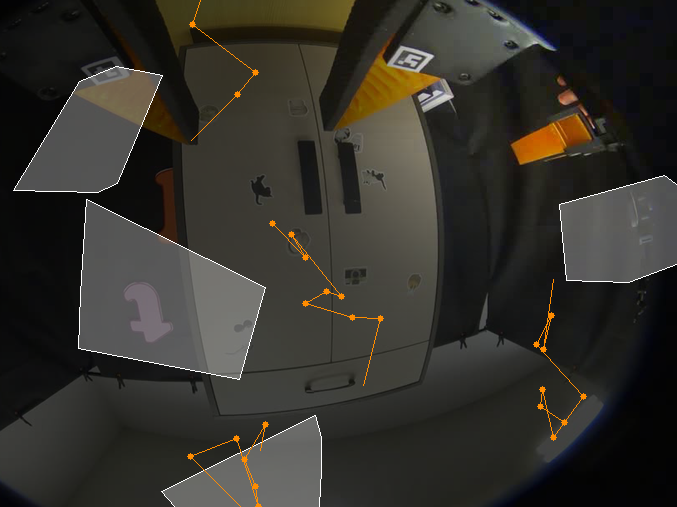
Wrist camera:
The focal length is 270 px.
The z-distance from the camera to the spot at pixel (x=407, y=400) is 1.54 meters.
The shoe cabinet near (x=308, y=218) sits 0.45 meters from the camera.
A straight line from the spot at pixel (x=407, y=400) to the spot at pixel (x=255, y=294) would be 1.66 meters long.
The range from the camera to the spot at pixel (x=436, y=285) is 0.57 meters.
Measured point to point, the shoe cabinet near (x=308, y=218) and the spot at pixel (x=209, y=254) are 0.18 meters apart.
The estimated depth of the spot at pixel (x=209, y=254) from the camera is 0.40 meters.
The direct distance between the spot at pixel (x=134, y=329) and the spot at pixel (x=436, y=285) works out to 0.89 meters.
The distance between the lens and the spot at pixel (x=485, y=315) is 1.32 meters.
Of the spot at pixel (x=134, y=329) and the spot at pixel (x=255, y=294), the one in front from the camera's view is the spot at pixel (x=255, y=294).
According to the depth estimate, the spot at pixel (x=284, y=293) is 0.46 meters from the camera.
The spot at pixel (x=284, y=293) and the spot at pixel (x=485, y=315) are 1.32 meters apart.
